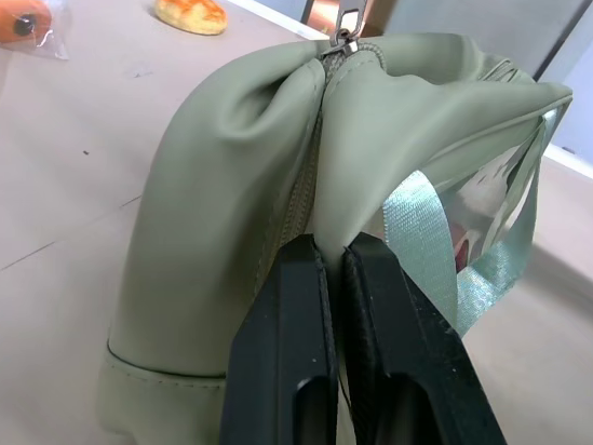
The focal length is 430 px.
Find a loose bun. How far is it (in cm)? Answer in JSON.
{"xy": [192, 11], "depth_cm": 55.8}
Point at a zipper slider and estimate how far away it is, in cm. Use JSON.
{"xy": [345, 41], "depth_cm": 11.7}
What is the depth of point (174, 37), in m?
0.537
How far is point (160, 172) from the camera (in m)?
0.100
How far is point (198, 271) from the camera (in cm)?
10.2
